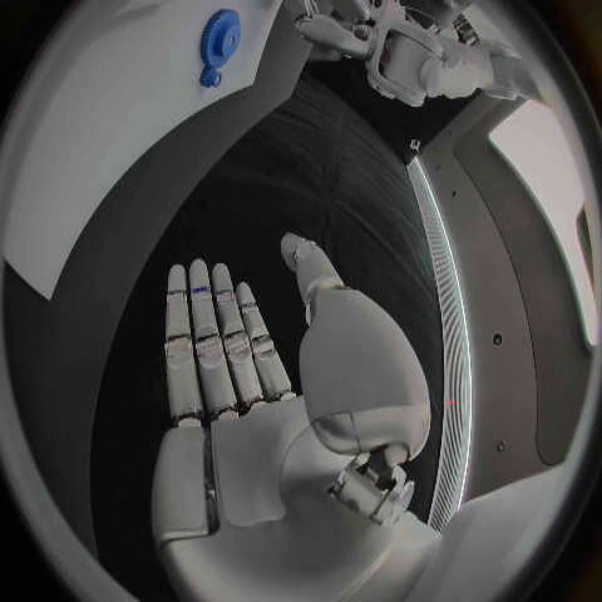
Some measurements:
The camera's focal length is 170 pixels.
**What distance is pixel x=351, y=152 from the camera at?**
Close to 45.7 in.

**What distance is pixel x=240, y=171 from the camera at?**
Close to 25.4 in.

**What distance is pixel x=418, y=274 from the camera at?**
Close to 46.1 in.

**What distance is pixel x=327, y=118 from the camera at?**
Close to 46.2 in.

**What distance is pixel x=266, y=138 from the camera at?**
Close to 30.5 in.

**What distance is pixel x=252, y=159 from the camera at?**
Close to 27.3 in.

